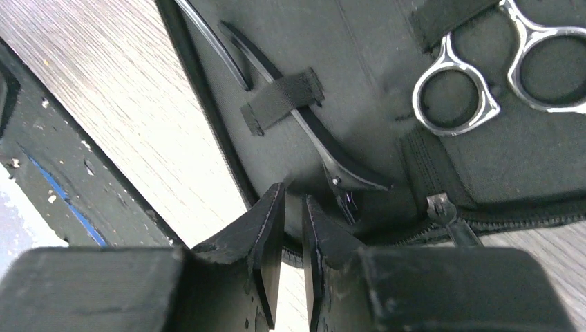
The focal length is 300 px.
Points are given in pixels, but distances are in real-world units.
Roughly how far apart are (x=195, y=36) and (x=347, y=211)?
121 mm

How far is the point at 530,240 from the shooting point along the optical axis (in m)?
0.118

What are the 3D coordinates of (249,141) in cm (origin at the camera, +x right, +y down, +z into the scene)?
(-2.4, -1.4, 15.9)

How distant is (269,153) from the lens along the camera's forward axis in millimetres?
155

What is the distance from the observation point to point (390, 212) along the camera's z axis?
0.435 feet

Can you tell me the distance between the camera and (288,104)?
0.439 ft

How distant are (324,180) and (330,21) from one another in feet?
0.233

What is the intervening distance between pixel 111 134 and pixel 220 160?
99 mm

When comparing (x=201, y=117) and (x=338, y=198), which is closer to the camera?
(x=338, y=198)

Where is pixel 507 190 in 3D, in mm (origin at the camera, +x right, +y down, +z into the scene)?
(80, 9, 111)

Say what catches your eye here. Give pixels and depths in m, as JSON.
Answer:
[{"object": "hair clip", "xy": [332, 156], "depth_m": 0.129}]

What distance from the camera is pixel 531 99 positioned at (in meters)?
0.103

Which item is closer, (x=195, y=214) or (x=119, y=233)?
(x=195, y=214)

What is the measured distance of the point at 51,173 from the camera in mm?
253

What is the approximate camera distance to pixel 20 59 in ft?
0.811

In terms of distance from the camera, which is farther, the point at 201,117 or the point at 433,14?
the point at 201,117

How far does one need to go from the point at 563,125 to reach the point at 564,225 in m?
0.035

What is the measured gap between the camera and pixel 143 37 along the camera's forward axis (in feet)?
0.604
